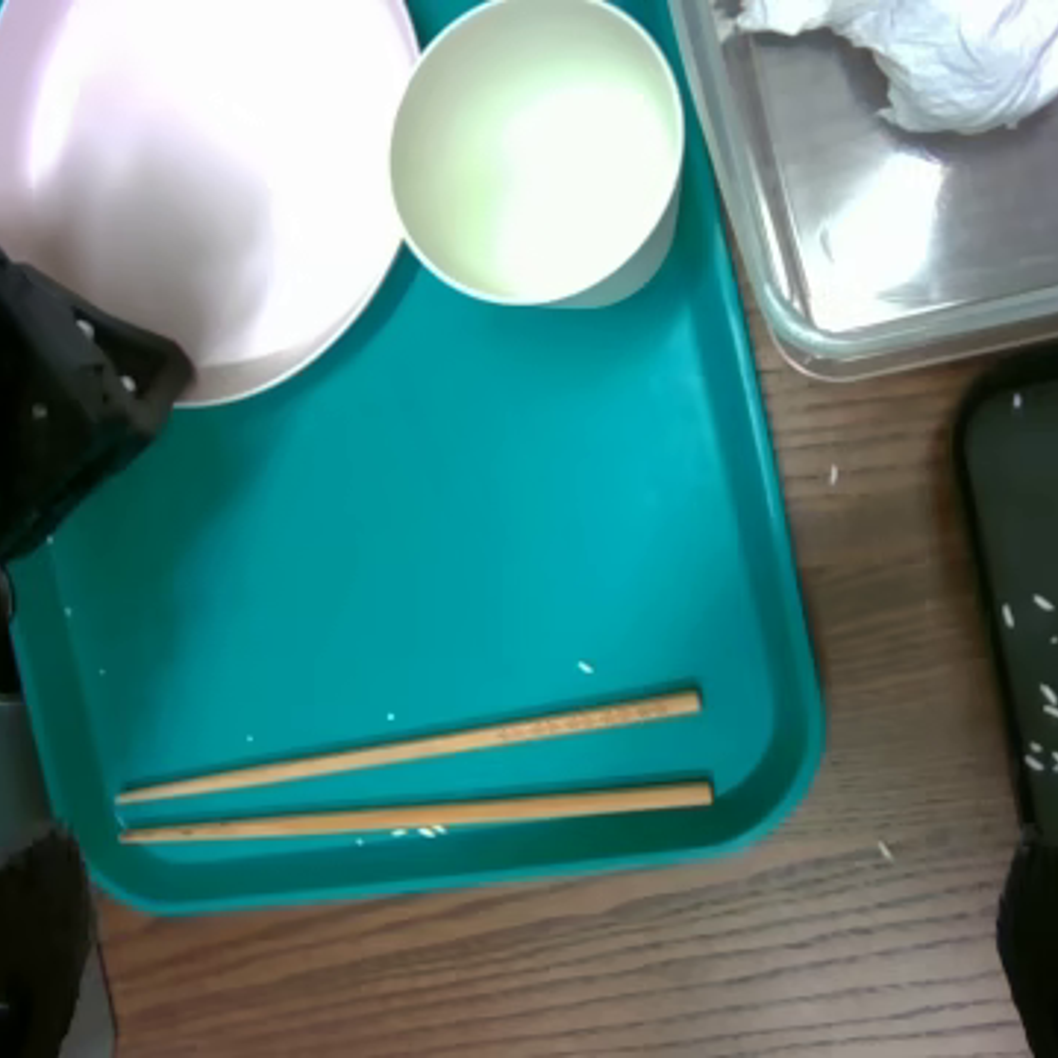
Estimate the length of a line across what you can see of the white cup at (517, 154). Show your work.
Real size ≈ 8.2 cm
Edges: (392, 154), (683, 154)
Size in the image = 683 − 392 = 291 px
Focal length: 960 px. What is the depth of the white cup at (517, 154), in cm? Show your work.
Depth = focal length × real size / size in the image = 960 × 8.2 / 291 = 27.1 cm
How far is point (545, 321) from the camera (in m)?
0.326
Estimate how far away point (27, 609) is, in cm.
38.3
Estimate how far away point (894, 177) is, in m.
0.290
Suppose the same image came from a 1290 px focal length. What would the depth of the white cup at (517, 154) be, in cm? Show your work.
Depth = focal length × real size / size in the image = 1290 × 8.2 / 291 = 36.4 cm
